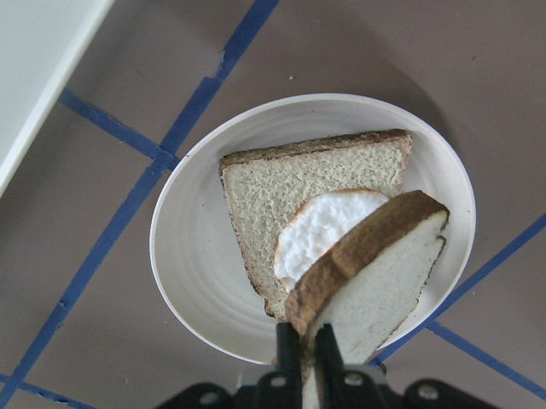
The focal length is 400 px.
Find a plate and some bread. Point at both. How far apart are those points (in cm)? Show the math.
Plate: at (198, 267), depth ≈ 26.1 cm
Bread: at (363, 287), depth ≈ 15.4 cm
Gap across the image ≈ 8.5 cm
Depth gap = 26.1 - 15.4 = 10.7 cm
Distance = √(gap across the image² + depth gap²) = √(8.5² + 10.7²) = 13.7 cm
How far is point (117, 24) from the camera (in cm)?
19.8
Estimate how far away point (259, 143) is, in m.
0.217
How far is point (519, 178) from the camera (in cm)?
25.7
